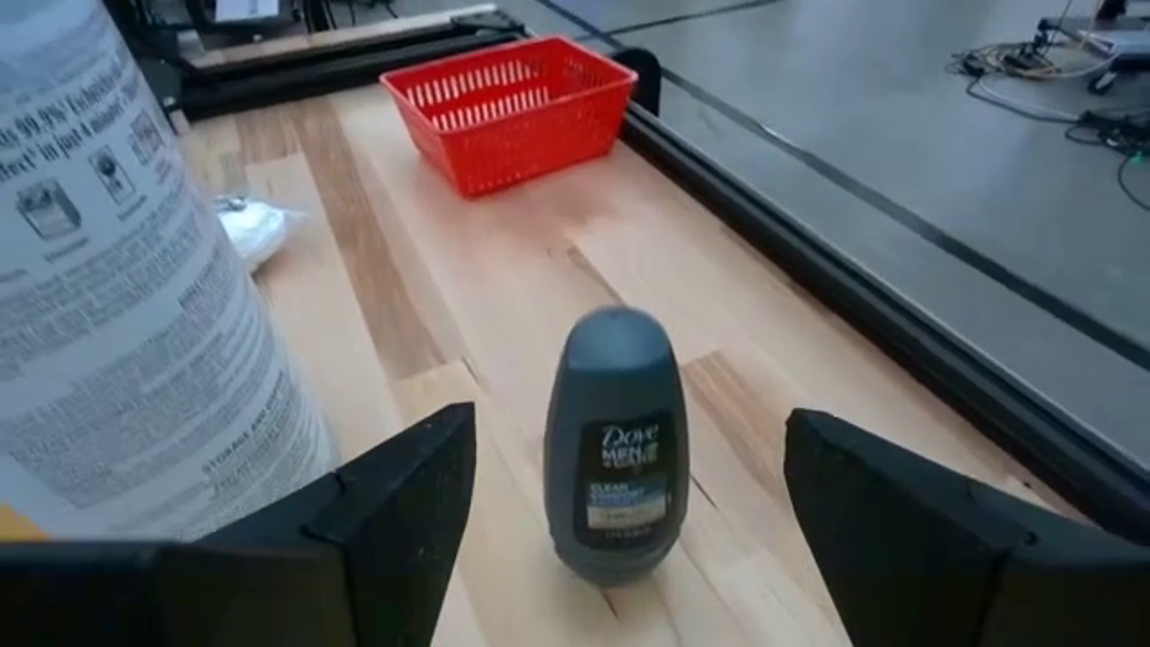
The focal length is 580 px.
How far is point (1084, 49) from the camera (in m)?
2.698
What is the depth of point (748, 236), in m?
0.360
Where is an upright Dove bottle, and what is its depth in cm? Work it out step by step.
Position in the image: (615, 443)
Edge pixels: (545, 445), (689, 445)
Span in the image = 689 - 545 = 144 px
True span ~ 4.2 cm
Depth = focal length * true span / span in the image = 580 * 4.2 / 144 = 16.9 cm
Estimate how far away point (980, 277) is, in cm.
166.4
